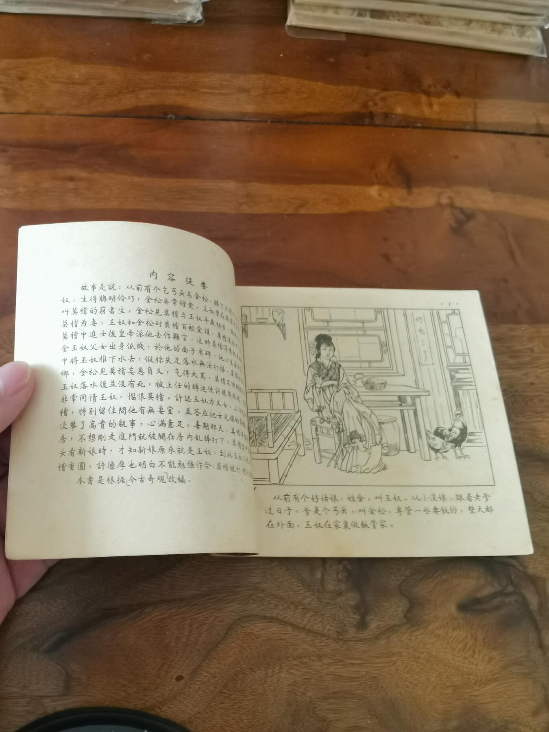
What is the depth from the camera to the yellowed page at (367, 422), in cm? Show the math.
Edge pixels: (249, 427), (509, 427)
Real size parallel to the image plane ≈ 11.6 cm
Apparent size = 509 - 249 = 260 px
Focal length ≈ 570 px
Distance = focal length · real size / apparent size = 570 · 11.6 / 260 = 25.4 cm
